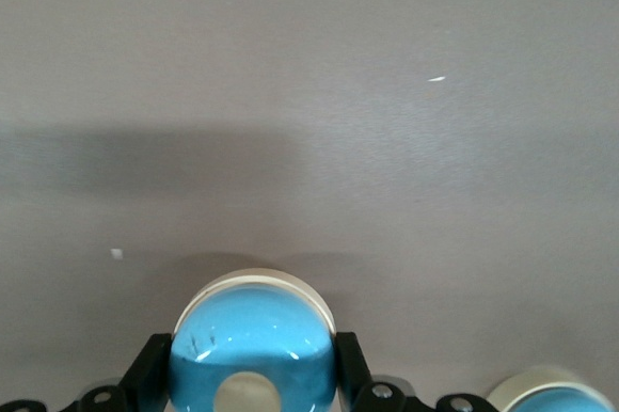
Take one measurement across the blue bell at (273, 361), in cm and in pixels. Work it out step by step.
Real size ≈ 5.5 cm
Edges: (170, 361), (335, 361)
Size in pixels = 335 - 170 = 165 px
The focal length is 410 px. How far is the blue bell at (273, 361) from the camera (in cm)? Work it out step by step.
Depth = focal length · real size / size in pixels = 410 · 5.5 / 165 = 13.7 cm
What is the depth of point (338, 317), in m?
0.20
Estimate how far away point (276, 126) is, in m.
0.19
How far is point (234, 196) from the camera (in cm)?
19.1
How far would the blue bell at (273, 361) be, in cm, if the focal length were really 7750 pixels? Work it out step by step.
Depth = focal length · real size / size in pixels = 7750 · 5.5 / 165 = 258.3 cm
